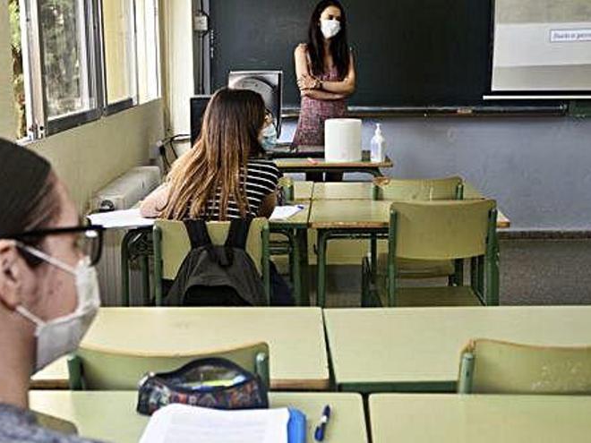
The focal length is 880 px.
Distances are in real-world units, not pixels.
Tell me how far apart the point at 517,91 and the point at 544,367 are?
4.90m

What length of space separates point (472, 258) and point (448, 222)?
0.31m

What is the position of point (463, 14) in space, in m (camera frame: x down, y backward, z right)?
(-1.48, -6.33, 1.20)

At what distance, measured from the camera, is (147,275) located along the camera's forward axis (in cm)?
367

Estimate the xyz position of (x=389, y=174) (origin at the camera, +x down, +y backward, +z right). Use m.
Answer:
(-0.35, -6.66, 0.71)

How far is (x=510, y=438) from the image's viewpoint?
1.65m

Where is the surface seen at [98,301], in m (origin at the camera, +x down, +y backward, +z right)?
(0.10, -1.10, -0.25)

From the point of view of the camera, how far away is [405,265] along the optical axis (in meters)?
3.93

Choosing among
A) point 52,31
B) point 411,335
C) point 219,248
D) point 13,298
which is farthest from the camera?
point 52,31

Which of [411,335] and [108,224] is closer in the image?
[411,335]

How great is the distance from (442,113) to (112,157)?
2740mm

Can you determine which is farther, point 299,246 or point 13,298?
point 299,246

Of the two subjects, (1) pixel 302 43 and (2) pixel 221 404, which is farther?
(1) pixel 302 43

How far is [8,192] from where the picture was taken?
0.90 metres

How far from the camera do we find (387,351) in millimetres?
2124

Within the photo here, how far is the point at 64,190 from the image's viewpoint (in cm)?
100

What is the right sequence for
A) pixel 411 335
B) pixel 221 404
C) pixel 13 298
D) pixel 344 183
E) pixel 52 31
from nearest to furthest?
pixel 13 298 → pixel 221 404 → pixel 411 335 → pixel 52 31 → pixel 344 183

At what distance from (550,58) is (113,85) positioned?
326cm

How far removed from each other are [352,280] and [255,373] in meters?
3.63

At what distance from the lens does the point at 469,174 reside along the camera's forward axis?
261 inches

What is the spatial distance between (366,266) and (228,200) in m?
1.04

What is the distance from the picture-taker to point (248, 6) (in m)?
6.34

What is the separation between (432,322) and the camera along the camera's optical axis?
2352mm
